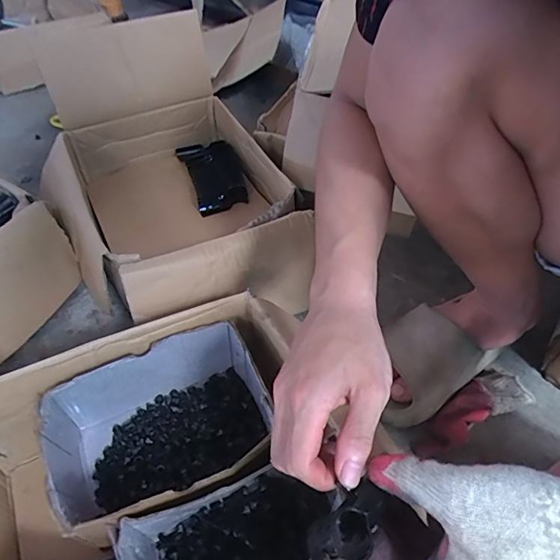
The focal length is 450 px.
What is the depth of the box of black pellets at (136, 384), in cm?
46.1
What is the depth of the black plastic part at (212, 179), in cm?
79.8
